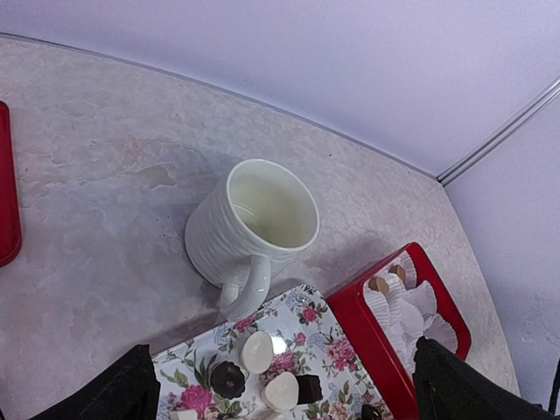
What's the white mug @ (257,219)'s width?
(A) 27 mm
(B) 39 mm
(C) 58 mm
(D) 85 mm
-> D
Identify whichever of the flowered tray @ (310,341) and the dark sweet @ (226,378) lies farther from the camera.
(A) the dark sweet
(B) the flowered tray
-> B
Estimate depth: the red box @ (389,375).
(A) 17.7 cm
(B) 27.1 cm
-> B
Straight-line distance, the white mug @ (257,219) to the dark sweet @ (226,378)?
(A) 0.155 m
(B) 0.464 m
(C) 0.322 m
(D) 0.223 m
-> A
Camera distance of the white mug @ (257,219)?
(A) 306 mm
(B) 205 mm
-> A
